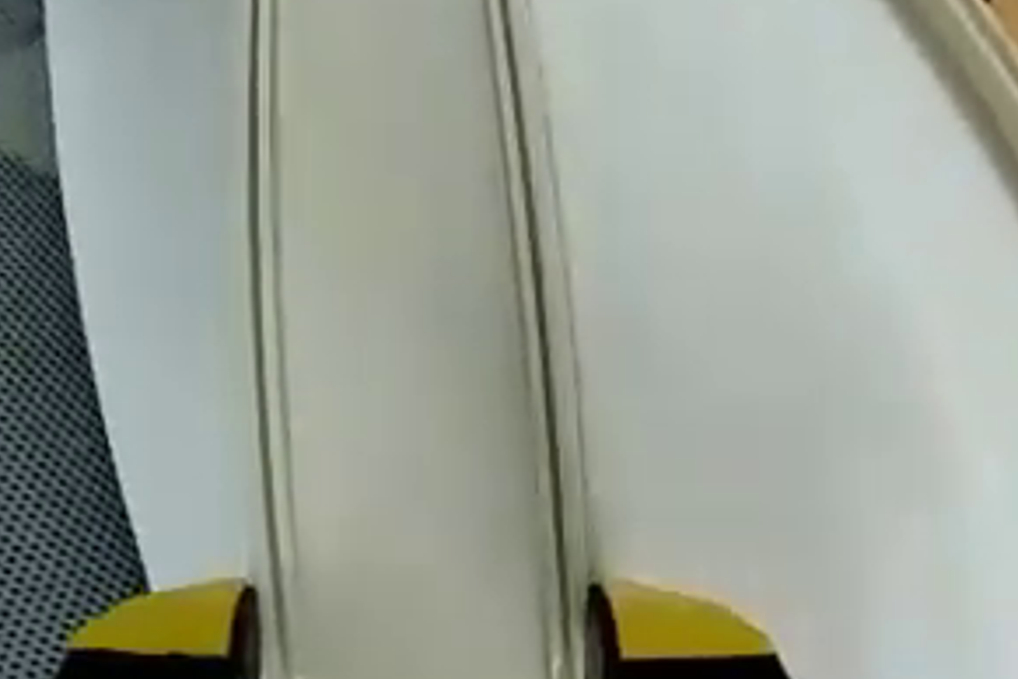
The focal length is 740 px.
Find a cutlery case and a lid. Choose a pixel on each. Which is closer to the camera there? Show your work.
Cutlery case: pixel (998, 40), depth ≈ 8.6 cm
Lid: pixel (404, 250), depth ≈ 13.1 cm
Compare the depths: 8.6 < 13.1
Closer: cutlery case
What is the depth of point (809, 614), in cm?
10.4
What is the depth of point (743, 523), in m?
0.113
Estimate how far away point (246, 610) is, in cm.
9.9
